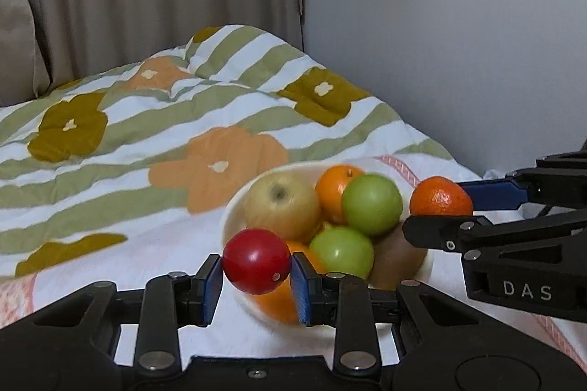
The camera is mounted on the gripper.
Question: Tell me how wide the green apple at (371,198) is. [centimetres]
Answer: 5.2

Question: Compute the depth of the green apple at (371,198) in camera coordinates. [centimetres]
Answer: 27.0

